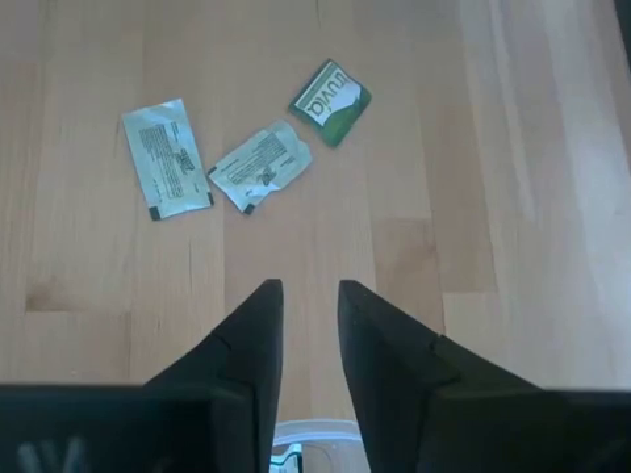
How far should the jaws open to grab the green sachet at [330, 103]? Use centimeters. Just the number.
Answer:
3.9
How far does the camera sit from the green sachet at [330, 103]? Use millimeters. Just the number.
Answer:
275
